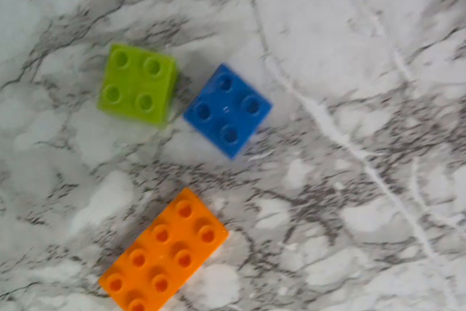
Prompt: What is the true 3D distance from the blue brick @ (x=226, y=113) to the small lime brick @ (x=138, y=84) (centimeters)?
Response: 4.4 cm.

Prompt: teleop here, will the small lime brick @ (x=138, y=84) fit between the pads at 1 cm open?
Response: No.

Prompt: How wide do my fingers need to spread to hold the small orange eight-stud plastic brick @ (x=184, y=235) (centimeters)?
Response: 3.1 cm.

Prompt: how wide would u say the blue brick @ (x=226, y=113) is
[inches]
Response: 1.2 in.

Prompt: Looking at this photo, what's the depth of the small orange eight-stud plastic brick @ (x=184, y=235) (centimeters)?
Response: 19.0 cm.

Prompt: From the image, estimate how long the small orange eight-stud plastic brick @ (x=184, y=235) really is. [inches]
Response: 2.5 in.

